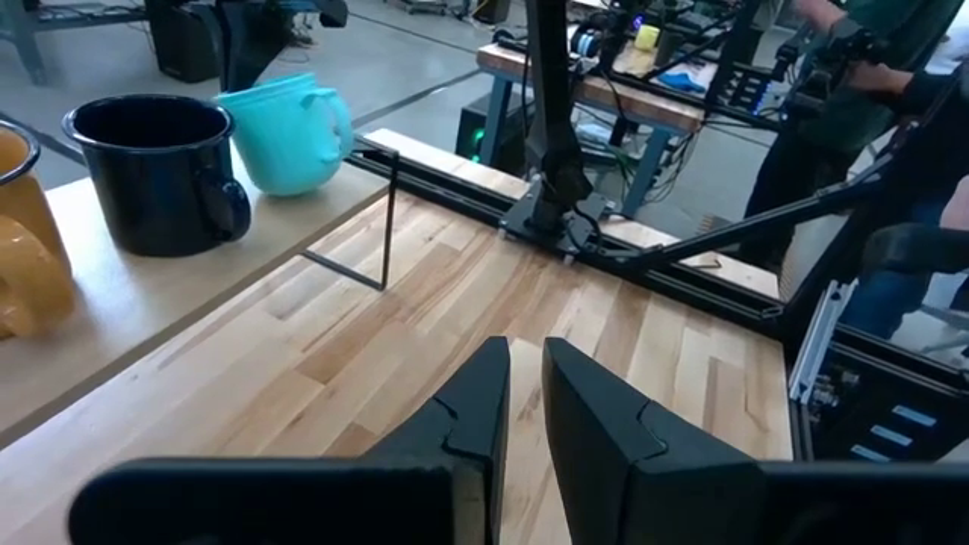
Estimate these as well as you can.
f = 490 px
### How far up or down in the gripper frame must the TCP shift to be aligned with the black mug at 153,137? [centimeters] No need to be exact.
3 cm up

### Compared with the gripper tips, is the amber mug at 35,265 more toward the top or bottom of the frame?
top

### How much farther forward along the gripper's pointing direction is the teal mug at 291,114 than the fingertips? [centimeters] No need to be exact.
~34 cm

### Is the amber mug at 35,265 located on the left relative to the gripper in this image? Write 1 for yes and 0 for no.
1

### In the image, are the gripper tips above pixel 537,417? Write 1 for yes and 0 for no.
1

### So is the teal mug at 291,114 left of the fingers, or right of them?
left

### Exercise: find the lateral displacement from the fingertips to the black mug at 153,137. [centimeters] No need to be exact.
27 cm left

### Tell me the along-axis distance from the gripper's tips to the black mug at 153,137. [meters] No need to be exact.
~0.30 m

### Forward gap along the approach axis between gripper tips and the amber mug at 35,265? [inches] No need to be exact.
~5 in

